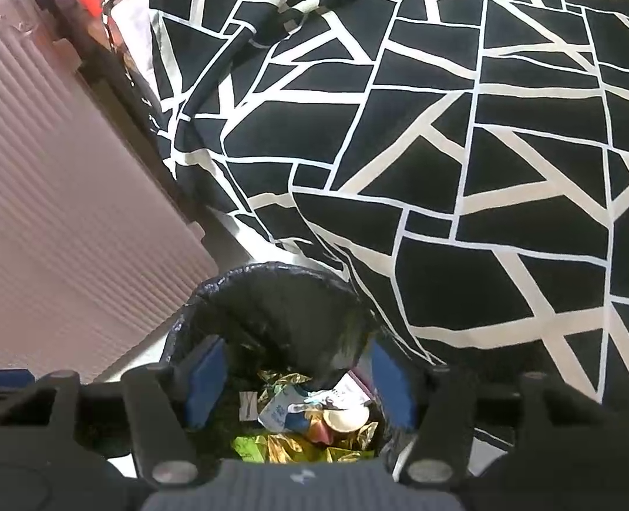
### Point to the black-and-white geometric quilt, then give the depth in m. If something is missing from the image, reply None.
(x=515, y=131), 0.22 m

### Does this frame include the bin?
Yes

